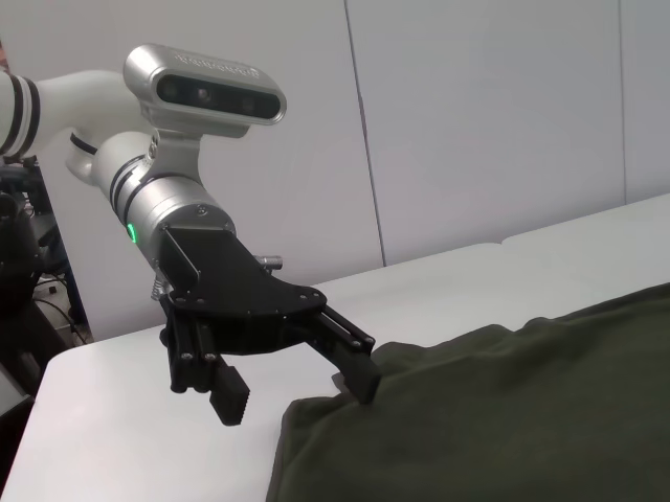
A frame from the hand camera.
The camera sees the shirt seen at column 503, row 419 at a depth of 47.6 cm.
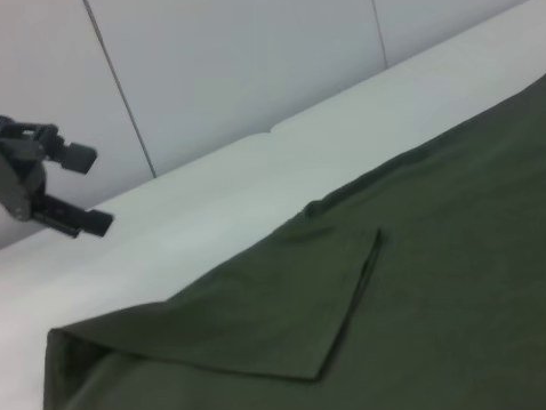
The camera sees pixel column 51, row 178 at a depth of 85.9 cm.
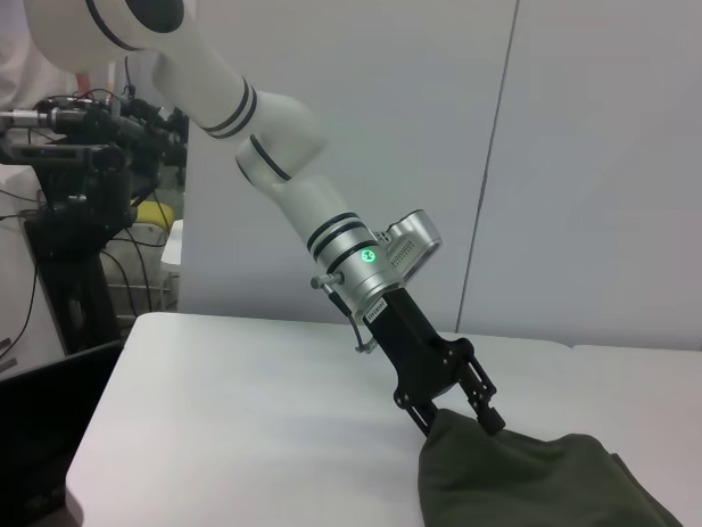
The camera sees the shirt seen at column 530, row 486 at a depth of 59.8 cm.
